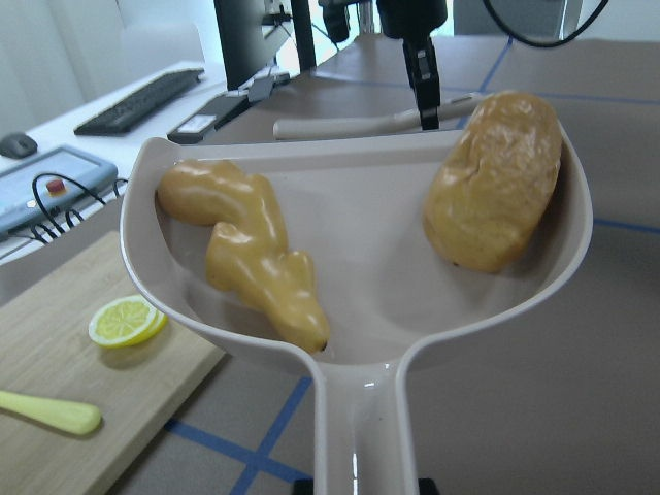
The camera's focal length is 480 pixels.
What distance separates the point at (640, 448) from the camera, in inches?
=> roughly 12.5 in
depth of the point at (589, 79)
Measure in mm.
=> roughly 911 mm
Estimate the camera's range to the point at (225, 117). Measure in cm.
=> roughly 98.6 cm
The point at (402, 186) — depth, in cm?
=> roughly 25.4 cm
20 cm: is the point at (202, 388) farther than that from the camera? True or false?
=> true
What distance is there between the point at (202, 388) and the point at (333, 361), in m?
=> roughly 0.217 m
